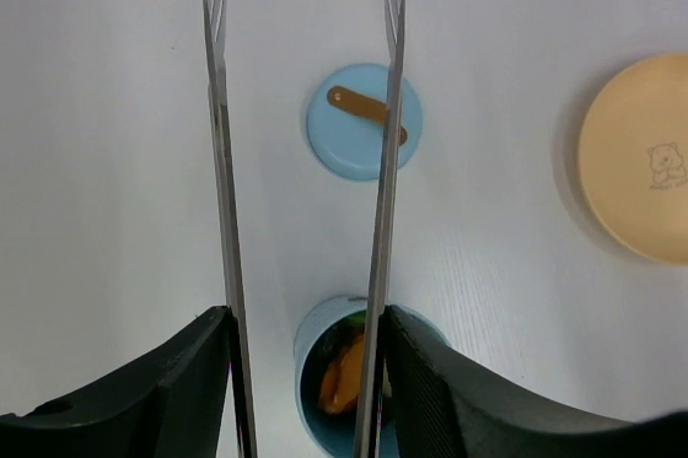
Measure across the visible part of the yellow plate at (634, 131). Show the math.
True size ≈ 17.4 cm
Edge pixels: (633, 65), (633, 249)
Size in the image = 249 − 65 = 184 px
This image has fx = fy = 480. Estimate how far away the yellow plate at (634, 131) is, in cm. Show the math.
Depth = focal length × true size / size in the image = 480 × 17.4 / 184 = 45.4 cm
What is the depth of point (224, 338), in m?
0.14
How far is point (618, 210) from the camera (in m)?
0.46
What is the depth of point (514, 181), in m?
0.46
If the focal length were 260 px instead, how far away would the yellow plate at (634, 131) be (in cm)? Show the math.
Depth = focal length × true size / size in the image = 260 × 17.4 / 184 = 24.6 cm
